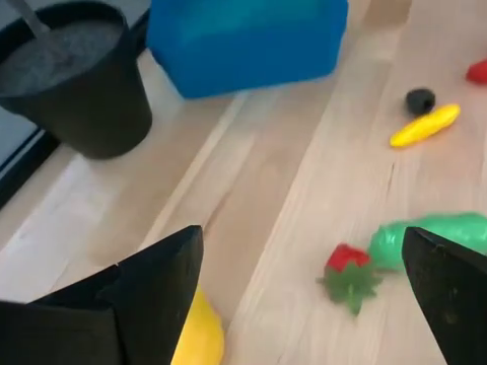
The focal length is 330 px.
Tell me how wide the dark berry near x=420, y=97 is. In centimetres, please. Number only.
Answer: 2.3
What depth would a depth sensor at the camera report for the dark berry near x=420, y=97? In centimetres, please. Number only.
Answer: 28.3
Taking depth into account, what's the distance between the dark pot near x=90, y=110 and the yellow lemon near x=201, y=343? In centimetres, please. Number only.
Answer: 19.1
